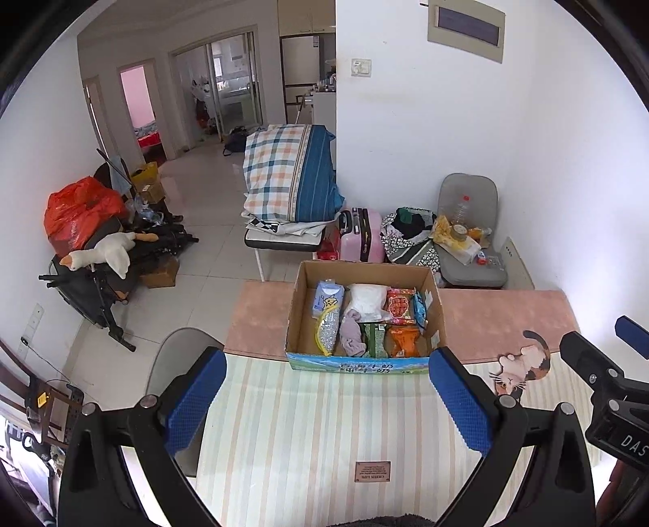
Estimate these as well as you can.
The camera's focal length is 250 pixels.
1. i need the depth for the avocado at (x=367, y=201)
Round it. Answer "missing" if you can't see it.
missing
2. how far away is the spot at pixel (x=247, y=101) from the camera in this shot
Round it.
Around 3.2 m
